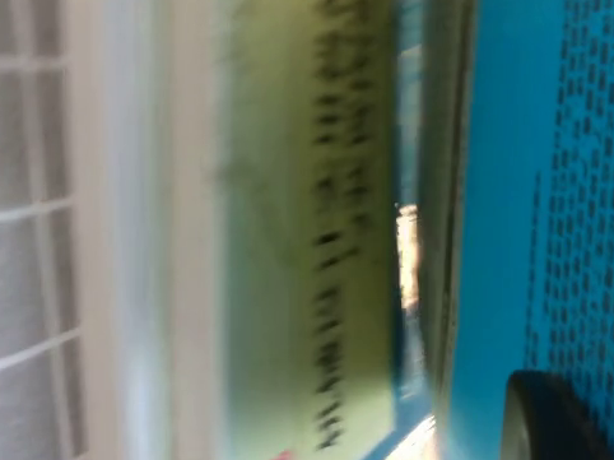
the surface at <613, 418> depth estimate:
0.095 meters
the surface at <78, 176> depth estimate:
0.239 meters
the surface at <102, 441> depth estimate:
0.251 meters
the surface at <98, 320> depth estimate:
0.243 meters
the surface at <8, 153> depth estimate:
0.223 meters
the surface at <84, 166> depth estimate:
0.236 meters
